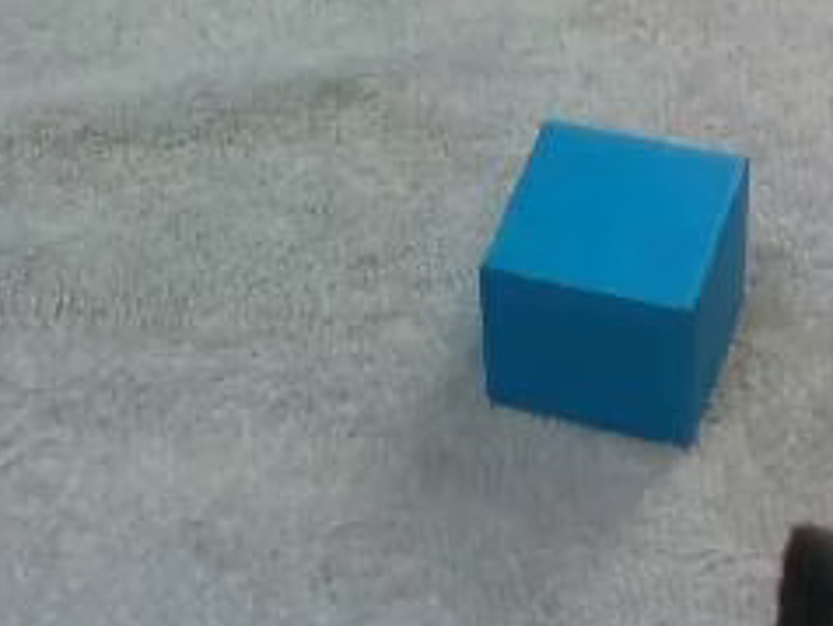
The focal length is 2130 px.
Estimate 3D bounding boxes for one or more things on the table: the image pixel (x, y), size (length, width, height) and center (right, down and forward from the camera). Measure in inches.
1. blue cube: [610, 281], [1.7, 1.7, 1.5], [1.5, -0.1, 16.0] in

